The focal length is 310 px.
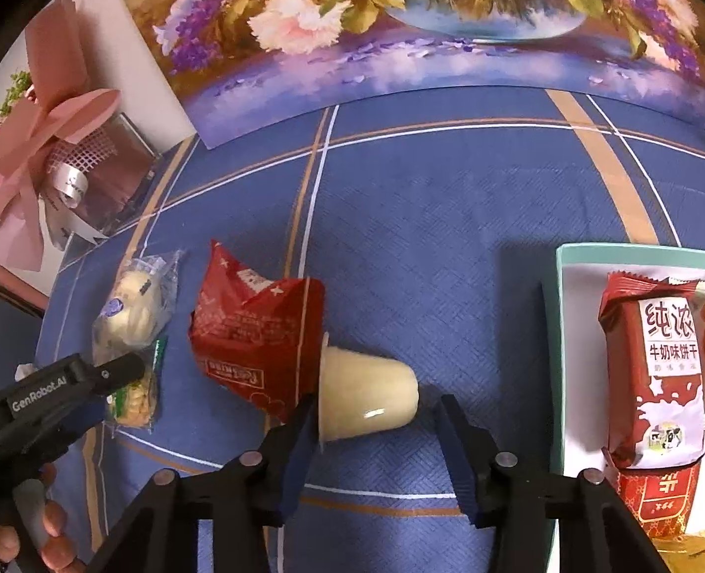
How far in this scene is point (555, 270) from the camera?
0.327 ft

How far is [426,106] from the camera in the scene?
0.214 m

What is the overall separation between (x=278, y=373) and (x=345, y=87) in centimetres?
25.0

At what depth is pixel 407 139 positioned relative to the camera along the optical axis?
0.652 ft

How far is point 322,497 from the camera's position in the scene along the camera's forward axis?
11.5cm

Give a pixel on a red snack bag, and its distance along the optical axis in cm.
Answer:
[256, 328], 11.8 cm

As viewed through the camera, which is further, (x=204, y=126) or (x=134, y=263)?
(x=204, y=126)

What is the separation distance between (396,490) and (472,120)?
0.240 metres

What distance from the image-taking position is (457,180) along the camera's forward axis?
16.9cm

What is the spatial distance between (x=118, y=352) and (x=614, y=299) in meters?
0.284

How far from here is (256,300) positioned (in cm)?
12.0

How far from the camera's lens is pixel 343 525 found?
106 millimetres

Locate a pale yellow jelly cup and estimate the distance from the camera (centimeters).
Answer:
(367, 393), 10.6 centimeters

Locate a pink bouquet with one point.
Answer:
(38, 160)

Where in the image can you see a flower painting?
[419, 36]

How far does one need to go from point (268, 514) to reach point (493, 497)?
0.188 ft

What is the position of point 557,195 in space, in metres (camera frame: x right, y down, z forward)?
(0.118, -0.057, 0.144)

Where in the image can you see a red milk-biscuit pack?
(652, 368)

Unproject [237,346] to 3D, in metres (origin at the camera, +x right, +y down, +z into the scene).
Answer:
(-0.049, 0.024, 0.119)

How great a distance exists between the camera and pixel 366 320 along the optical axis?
0.147m

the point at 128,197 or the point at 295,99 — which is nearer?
the point at 295,99

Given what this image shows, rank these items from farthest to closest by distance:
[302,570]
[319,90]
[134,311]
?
[319,90] > [134,311] > [302,570]

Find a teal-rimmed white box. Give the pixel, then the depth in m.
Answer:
(561, 358), 0.086 m
